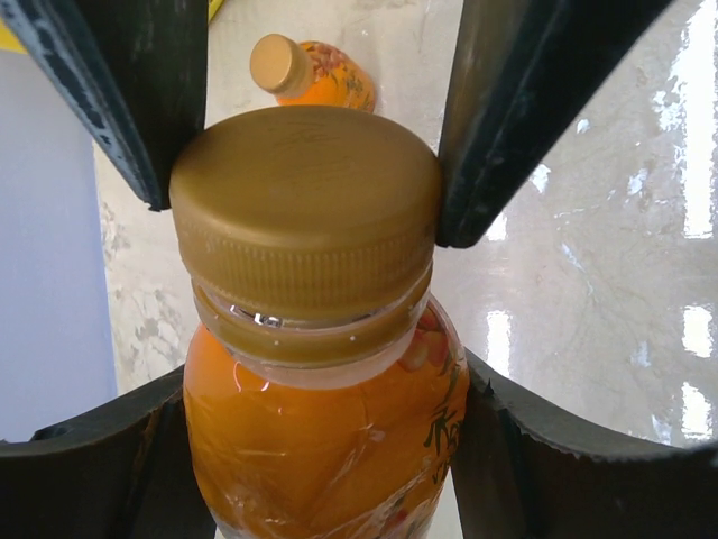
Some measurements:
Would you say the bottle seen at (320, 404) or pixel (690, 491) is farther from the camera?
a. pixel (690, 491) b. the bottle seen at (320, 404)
b
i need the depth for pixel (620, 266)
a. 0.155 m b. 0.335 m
b
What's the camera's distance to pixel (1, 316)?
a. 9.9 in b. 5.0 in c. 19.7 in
c
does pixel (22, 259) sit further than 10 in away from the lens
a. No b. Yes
b
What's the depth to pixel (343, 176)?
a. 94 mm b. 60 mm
b
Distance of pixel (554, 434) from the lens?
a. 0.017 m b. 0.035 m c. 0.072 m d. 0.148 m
c
